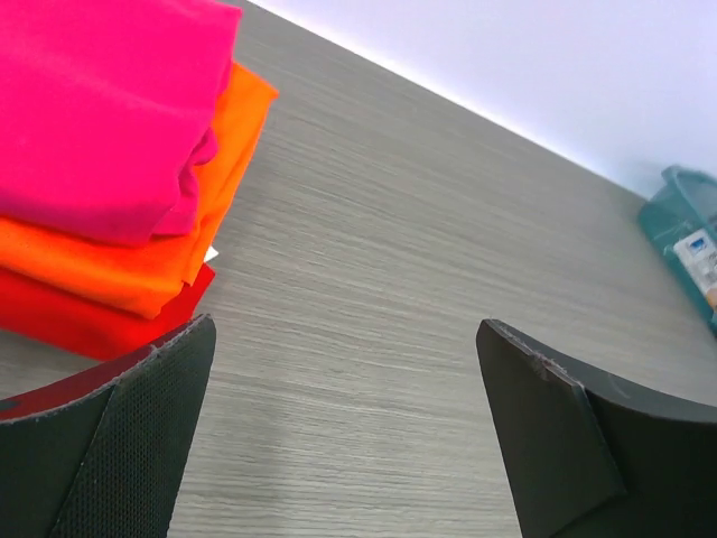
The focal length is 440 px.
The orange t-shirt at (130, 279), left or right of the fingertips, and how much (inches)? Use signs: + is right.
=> -3.7
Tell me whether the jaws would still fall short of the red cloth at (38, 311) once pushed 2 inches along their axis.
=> no
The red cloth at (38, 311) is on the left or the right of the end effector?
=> left
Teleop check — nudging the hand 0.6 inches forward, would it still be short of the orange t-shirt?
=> yes
